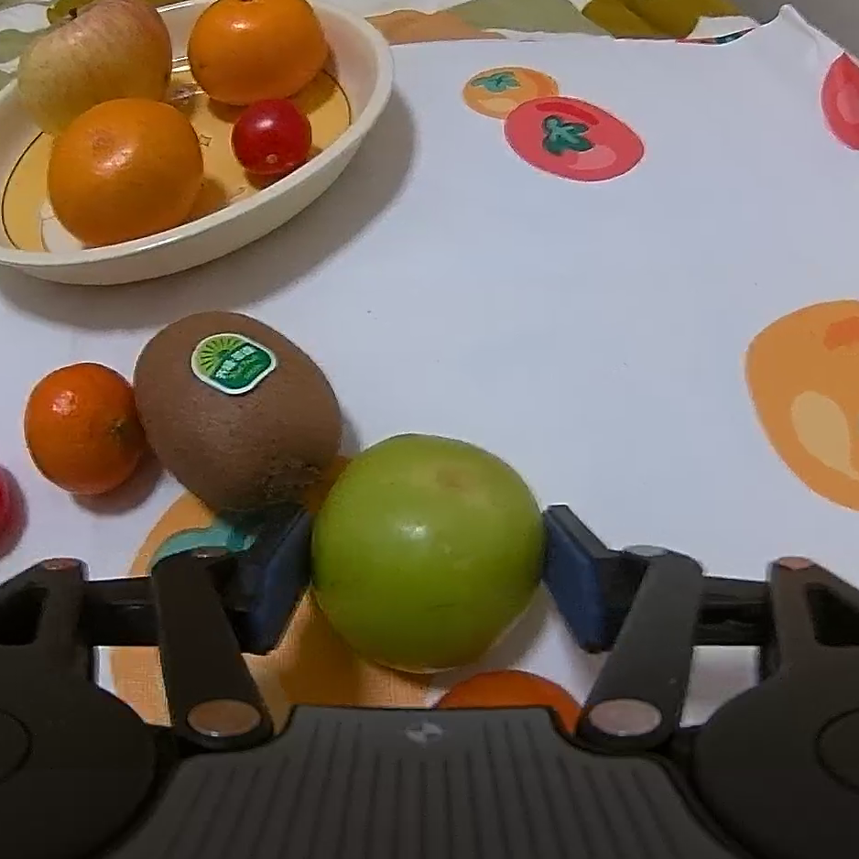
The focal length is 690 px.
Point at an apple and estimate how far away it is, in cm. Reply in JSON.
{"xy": [429, 537], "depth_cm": 11.7}
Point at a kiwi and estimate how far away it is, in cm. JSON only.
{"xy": [240, 417], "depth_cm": 15.8}
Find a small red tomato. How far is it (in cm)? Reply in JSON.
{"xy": [271, 131], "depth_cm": 24.0}
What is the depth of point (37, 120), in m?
0.253
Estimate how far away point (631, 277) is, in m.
0.230
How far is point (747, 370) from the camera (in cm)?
20.5
